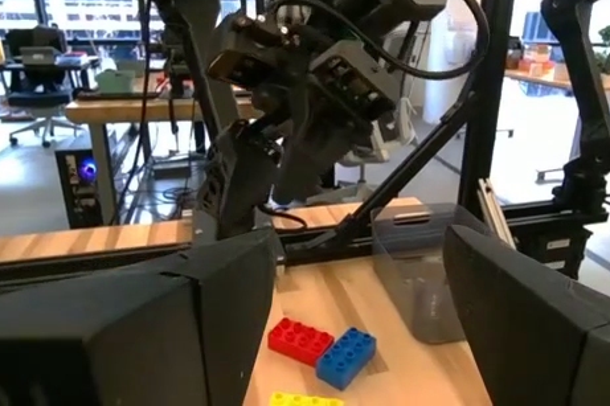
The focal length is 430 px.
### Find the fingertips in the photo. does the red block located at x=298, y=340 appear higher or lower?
lower

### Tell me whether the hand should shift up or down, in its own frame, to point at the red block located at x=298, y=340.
down

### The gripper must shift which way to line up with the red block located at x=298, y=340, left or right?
left

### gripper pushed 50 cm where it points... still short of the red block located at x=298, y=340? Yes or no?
no

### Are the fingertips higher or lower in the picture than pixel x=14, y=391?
higher

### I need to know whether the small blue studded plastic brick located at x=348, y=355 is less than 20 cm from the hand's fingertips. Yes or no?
no

